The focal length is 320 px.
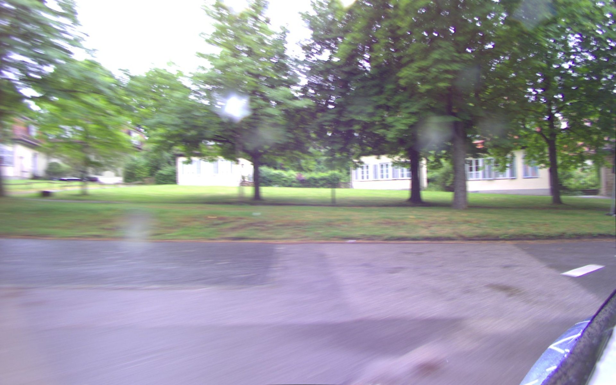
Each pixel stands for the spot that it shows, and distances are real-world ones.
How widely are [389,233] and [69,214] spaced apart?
10.7m

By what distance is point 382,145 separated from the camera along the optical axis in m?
20.9

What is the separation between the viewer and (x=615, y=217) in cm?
1171

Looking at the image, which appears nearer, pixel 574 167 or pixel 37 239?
pixel 37 239

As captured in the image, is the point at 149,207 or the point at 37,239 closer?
the point at 37,239

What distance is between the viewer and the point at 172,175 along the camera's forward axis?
3847 cm

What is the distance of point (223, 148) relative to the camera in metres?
21.5

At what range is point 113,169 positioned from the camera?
124ft

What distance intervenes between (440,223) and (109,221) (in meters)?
11.1

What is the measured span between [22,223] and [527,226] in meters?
16.5

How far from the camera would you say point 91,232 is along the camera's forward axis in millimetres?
9895

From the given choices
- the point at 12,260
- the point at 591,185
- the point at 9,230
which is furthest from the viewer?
the point at 591,185

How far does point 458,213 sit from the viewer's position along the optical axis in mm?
11624

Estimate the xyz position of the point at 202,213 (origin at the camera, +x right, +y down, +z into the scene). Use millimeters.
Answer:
(-3457, 820, 10918)

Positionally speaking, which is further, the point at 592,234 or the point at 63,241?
the point at 592,234

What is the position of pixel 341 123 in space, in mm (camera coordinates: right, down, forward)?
(1948, -3240, 16333)

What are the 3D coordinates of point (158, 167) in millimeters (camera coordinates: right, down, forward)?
(-18604, -2556, 40686)

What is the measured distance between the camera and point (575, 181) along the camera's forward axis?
26.7 m

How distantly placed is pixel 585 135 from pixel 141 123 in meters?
26.2

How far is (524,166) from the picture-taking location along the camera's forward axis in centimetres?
2732

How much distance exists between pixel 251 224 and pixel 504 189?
26.3 metres

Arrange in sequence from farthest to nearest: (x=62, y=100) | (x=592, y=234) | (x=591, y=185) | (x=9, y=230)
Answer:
(x=591, y=185) > (x=62, y=100) > (x=592, y=234) > (x=9, y=230)

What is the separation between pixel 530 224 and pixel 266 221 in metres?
8.93
